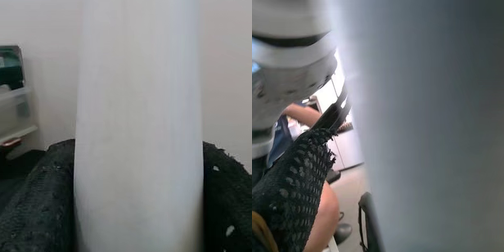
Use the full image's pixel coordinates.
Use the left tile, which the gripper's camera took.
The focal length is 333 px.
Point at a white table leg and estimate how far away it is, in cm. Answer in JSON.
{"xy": [139, 118], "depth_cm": 6.8}
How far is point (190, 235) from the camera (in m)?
0.068
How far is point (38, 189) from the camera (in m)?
0.067
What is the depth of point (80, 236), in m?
0.070
